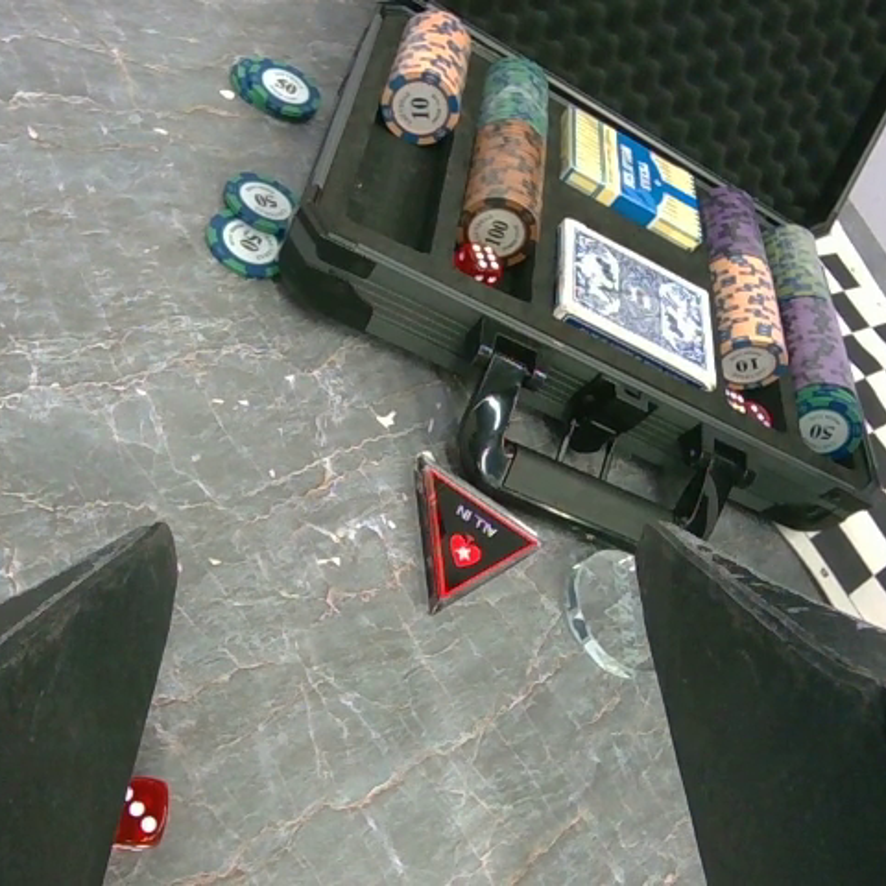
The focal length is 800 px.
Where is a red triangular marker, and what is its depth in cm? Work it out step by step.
Position in the image: (477, 539)
Opposite edges: (416, 468), (486, 581)
Apparent size = sqrt((486 - 416)^2 + (581 - 468)^2) = 133 px
True size: about 5.6 cm
Depth = focal length * true size / apparent size = 800 * 5.6 / 133 = 33.7 cm
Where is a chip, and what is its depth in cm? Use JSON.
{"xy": [244, 248], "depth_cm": 36.4}
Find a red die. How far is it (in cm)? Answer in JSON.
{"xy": [477, 259], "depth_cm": 36.6}
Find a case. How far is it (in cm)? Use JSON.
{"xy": [748, 83], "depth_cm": 51.2}
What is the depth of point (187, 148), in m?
0.384
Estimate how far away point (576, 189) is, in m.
0.429
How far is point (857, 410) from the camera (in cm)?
41.9
